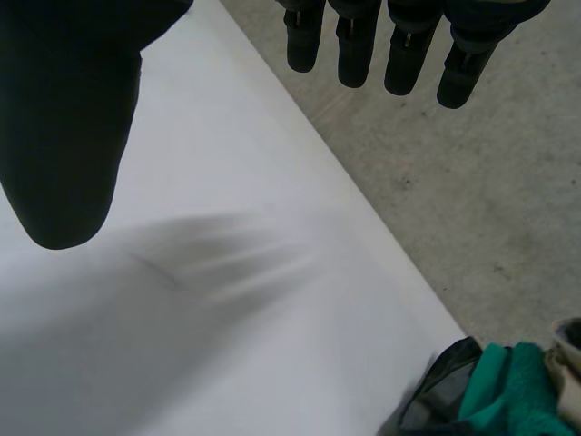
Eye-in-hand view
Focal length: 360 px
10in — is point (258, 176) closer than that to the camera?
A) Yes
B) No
B
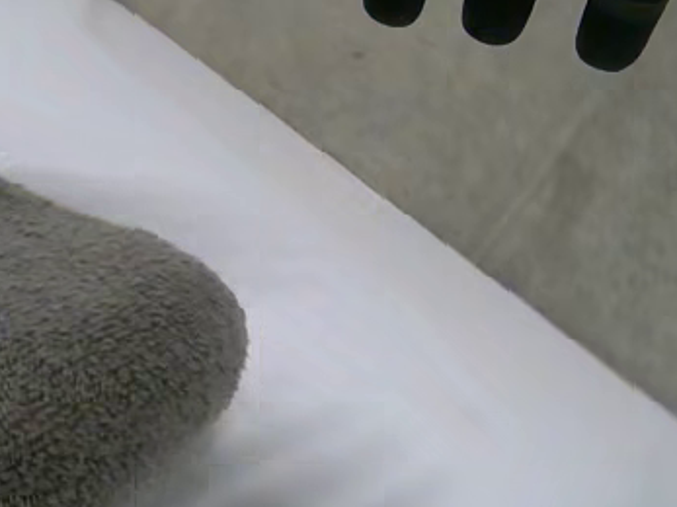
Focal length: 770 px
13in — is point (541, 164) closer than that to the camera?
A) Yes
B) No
B
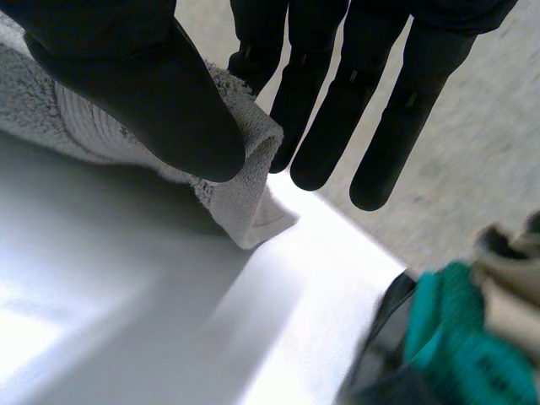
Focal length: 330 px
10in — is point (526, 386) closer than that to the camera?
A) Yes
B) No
A
